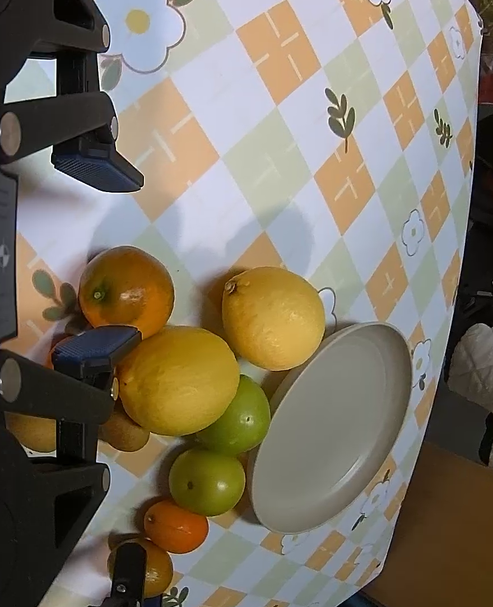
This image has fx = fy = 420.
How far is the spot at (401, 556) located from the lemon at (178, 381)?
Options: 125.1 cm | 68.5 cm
68.5 cm
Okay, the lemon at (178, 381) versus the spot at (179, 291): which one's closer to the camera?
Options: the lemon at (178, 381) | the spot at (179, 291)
the lemon at (178, 381)
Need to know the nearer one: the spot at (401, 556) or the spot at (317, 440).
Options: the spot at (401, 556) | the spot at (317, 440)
the spot at (317, 440)
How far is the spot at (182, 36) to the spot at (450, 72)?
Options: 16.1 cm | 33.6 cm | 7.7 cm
33.6 cm
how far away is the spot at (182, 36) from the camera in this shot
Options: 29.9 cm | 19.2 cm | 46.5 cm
19.2 cm
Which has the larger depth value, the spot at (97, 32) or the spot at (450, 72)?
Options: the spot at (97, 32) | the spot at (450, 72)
the spot at (450, 72)
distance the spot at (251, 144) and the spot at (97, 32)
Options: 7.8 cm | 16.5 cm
16.5 cm
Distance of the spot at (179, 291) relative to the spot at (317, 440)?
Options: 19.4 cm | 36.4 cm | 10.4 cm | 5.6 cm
19.4 cm
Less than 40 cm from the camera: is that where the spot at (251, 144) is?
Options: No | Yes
Yes
